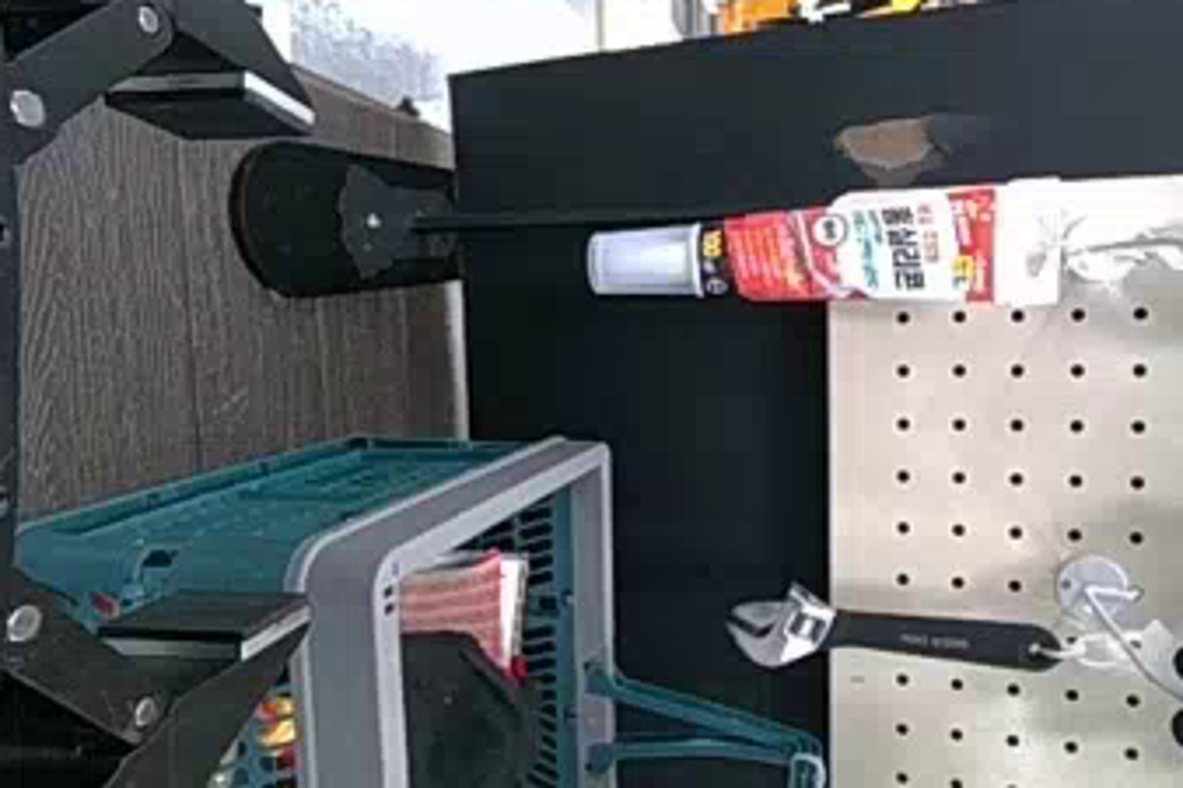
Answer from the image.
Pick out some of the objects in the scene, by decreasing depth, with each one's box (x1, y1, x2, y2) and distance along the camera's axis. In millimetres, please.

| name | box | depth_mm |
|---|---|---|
| black object | [231, 144, 462, 298] | 392 |
| red and white packet | [399, 550, 525, 676] | 375 |
| adjustable wrench | [728, 585, 1060, 672] | 359 |
| black object | [402, 634, 539, 788] | 358 |
| black object | [822, 613, 1060, 672] | 340 |
| red and white sealant tube | [588, 182, 1068, 305] | 323 |
| teal and gray basket | [18, 438, 822, 788] | 239 |

